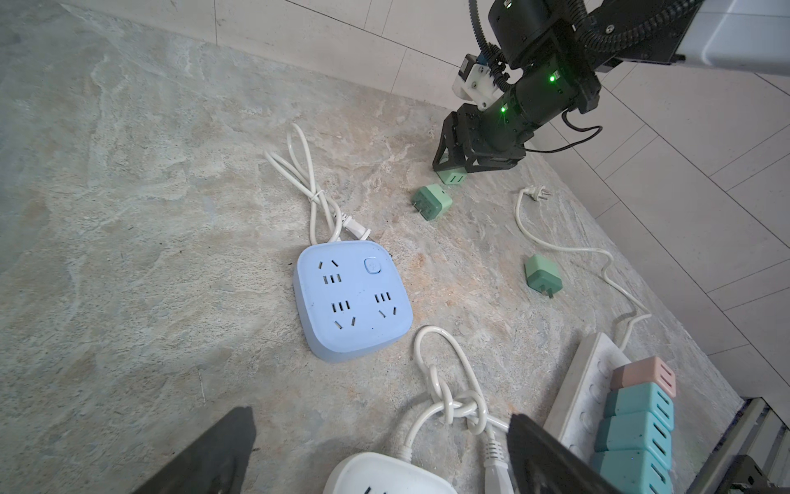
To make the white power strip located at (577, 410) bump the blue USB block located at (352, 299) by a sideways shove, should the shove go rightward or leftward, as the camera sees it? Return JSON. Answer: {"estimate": "leftward"}
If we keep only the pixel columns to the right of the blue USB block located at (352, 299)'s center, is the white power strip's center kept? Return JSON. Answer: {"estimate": "yes"}
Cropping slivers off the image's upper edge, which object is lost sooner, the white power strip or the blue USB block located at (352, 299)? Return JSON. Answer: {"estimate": "the blue USB block"}
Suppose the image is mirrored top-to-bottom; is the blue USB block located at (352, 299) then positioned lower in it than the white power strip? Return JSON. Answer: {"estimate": "yes"}
